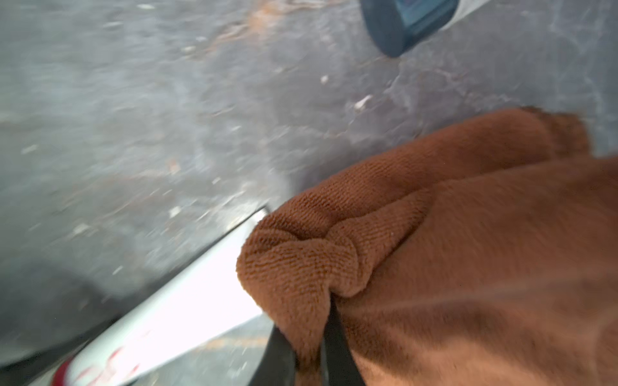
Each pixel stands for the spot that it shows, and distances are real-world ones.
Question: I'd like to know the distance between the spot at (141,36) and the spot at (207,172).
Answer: 0.066 meters.

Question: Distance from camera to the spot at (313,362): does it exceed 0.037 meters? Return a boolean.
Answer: True

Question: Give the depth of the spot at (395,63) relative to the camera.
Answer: 0.095 meters.

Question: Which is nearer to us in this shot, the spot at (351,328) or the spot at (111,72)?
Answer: The spot at (351,328).

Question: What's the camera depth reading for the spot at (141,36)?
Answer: 0.103 meters.

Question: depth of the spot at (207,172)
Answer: 0.116 meters.

